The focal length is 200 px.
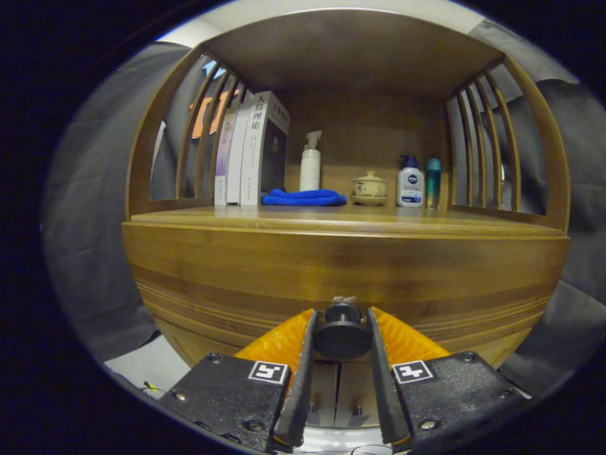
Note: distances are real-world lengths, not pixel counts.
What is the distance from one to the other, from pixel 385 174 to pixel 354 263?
393 mm

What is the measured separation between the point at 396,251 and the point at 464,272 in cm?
6.2

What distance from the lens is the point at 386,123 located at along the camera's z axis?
430 millimetres

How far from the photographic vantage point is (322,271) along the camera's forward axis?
13.6 centimetres

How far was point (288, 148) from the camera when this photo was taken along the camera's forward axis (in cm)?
48.7

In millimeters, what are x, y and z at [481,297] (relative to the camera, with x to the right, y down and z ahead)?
(150, 72, 113)

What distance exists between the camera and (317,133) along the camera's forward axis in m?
0.450

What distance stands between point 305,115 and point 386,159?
0.846ft

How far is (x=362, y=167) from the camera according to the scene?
45.6 centimetres

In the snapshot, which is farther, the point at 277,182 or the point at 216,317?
the point at 277,182

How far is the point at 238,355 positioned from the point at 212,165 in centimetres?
40.3

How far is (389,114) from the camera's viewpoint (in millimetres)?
425

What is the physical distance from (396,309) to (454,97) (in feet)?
2.037

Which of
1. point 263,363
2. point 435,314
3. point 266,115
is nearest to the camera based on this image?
point 263,363

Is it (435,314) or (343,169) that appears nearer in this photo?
(435,314)

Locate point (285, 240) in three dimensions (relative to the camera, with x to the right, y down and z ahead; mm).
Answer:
(-12, 10, 138)

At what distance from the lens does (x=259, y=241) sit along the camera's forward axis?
143mm

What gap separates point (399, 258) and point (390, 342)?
0.065 meters

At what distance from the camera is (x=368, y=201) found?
418 millimetres

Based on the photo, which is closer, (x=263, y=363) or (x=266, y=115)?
(x=263, y=363)

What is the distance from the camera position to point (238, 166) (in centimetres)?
36.2

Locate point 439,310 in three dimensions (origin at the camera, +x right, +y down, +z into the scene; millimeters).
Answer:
(106, 78, 123)

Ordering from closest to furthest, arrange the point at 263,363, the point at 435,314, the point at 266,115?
the point at 263,363 < the point at 435,314 < the point at 266,115
